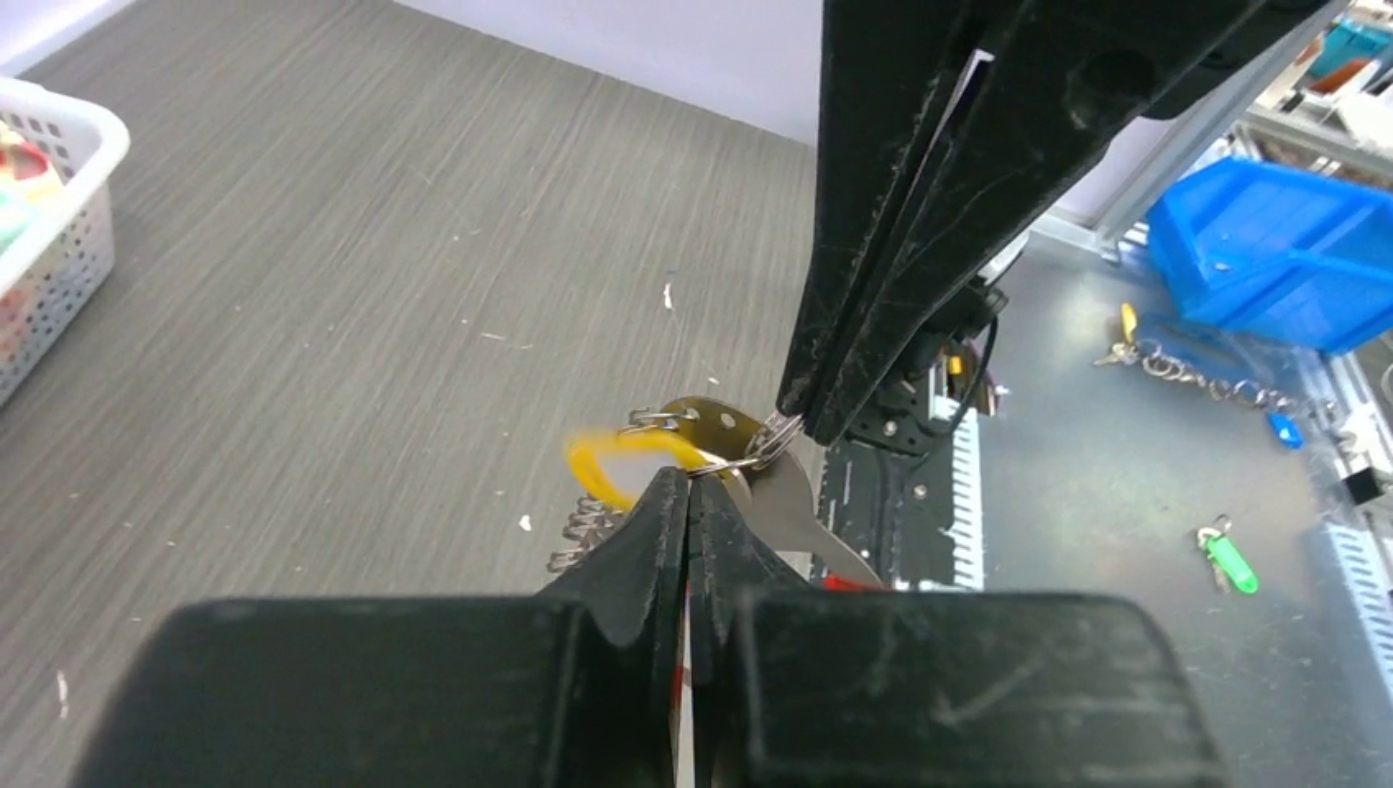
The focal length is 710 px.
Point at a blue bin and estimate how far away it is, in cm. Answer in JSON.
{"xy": [1268, 233], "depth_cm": 80.5}
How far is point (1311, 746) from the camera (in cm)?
49.5
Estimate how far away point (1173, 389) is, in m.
0.680
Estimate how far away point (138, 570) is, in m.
0.389
